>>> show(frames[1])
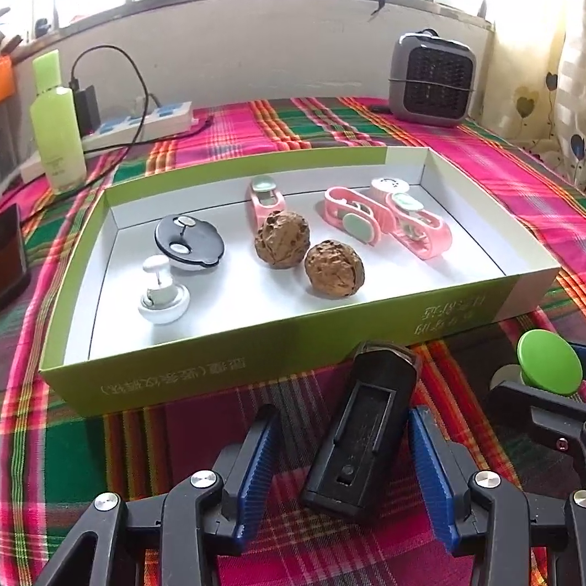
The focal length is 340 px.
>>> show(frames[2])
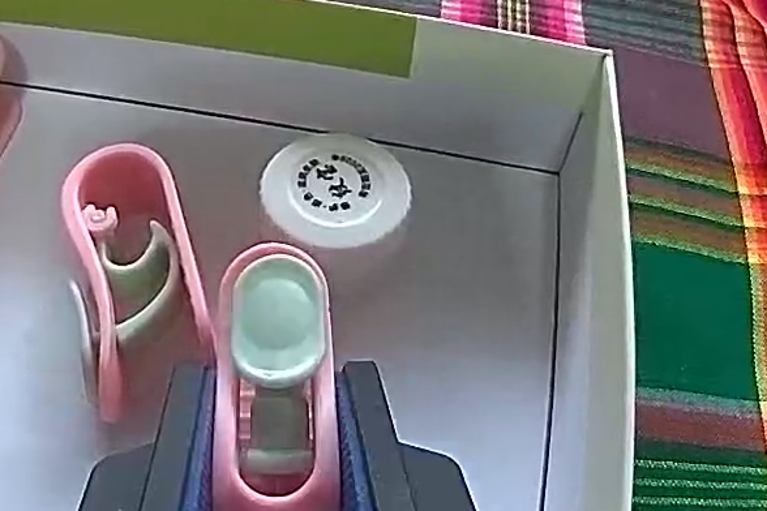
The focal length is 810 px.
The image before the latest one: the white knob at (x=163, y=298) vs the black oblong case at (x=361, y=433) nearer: black oblong case
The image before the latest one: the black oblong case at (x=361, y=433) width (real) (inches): 0.9
